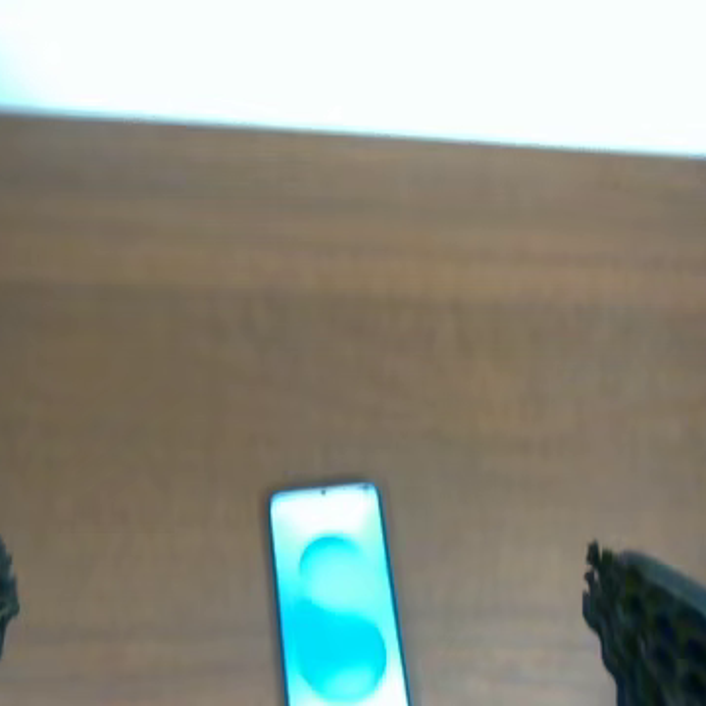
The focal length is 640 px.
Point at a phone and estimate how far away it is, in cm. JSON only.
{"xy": [344, 669], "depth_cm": 38.7}
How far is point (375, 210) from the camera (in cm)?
50.4
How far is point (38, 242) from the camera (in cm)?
47.0
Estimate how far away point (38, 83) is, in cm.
48.9
